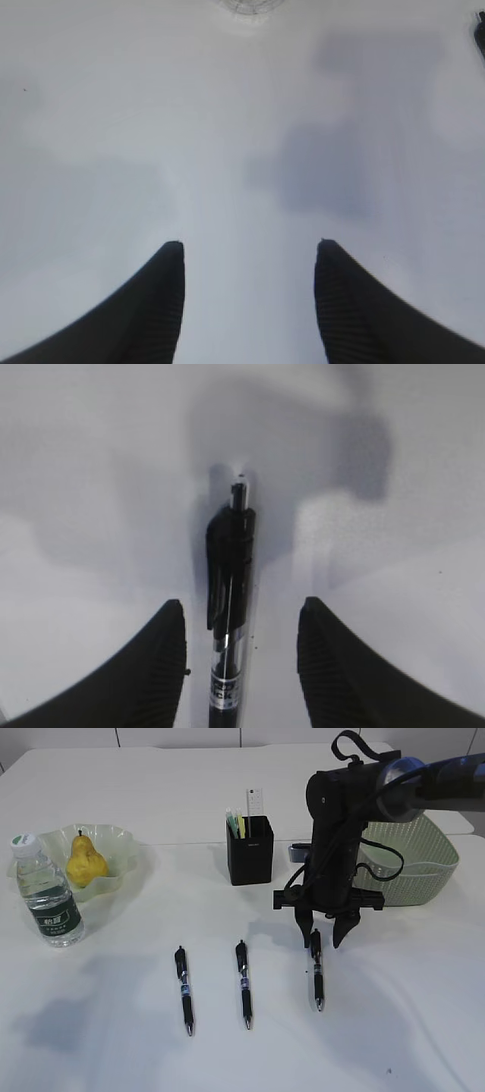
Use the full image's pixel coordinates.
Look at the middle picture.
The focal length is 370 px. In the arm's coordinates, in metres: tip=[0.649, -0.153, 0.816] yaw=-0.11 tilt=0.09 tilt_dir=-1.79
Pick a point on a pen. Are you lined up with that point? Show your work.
Pen: at (229, 592)
Spot straight below the gripper: (240, 595)
Error right in the image ~ -0.004 m
Error up in the image ~ 0.002 m
Image right, in the arm's axes = (cos(yaw), sin(yaw)) = (cos(-0.11), sin(-0.11)) = (0.994, -0.110)
Image up, in the arm's axes = (-sin(yaw), cos(yaw)) = (0.110, 0.994)
Move = error right * image right + error up * image up = -0.004 * (0.994, -0.110) + 0.002 * (0.110, 0.994) = (-0.004, 0.002) m
New position = tip + move = (0.649, -0.153) + (-0.004, 0.002) = (0.645, -0.151) m
Length of the move = sqrt((-0.004)**2 + 0.002**2) = 0.004 m
Lined up (within 0.02 m)? 0.004 < 0.02, so yes
